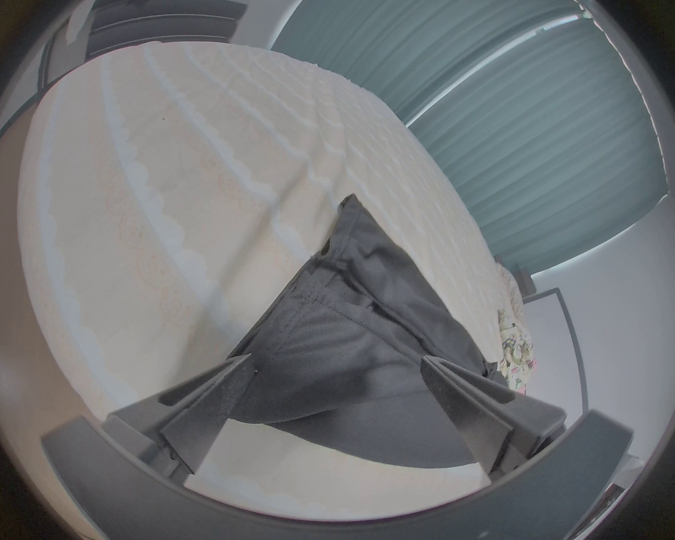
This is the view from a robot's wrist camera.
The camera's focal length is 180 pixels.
In this photo, of the point at (380, 316) and the point at (389, 136), the more distant one is the point at (389, 136).
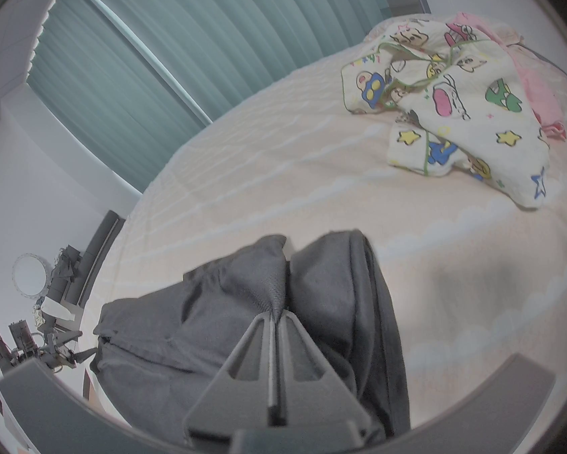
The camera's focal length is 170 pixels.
In this photo, of the point at (362, 151) and the point at (130, 306), the more distant one is the point at (130, 306).
